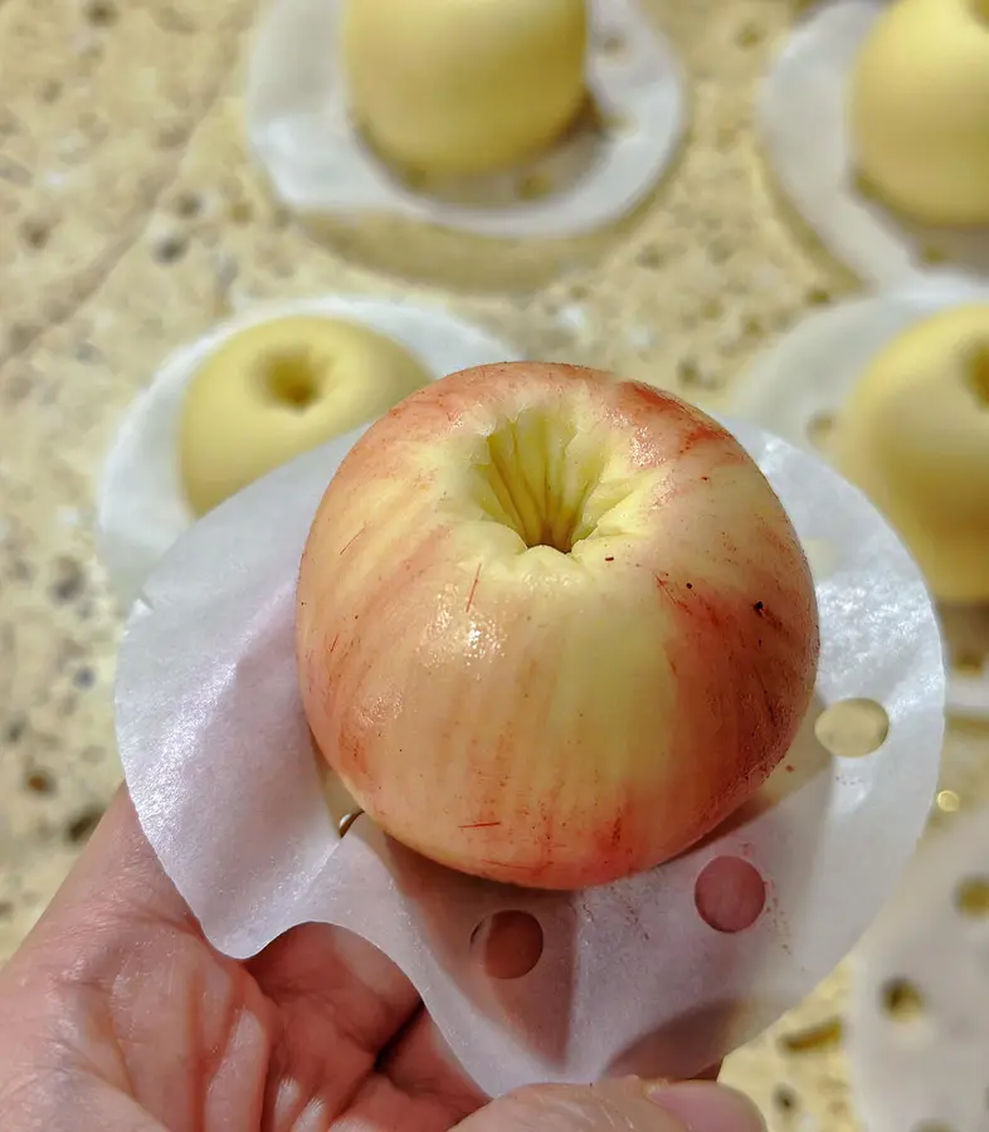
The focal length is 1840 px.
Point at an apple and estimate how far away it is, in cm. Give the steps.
Position in the image: (553, 627)
Edge pixels: (390, 411), (707, 830)
Span in pixels = √((707 − 390)² + (830 − 411)²) = 525 px
Real span ≈ 5.8 cm
Depth = focal length × real span / span in pixels = 1840 × 5.8 / 525 = 20.3 cm
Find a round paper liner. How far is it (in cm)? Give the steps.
Position in the image: (425, 910)
Edge pixels: (123, 759), (910, 847)
Span in pixels = √((910 − 123)² + (847 − 759)²) = 792 px
Real span ≈ 9.7 cm
Depth = focal length × real span / span in pixels = 1840 × 9.7 / 792 = 22.5 cm
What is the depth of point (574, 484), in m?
0.207
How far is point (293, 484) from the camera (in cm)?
24.5
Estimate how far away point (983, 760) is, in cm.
29.3
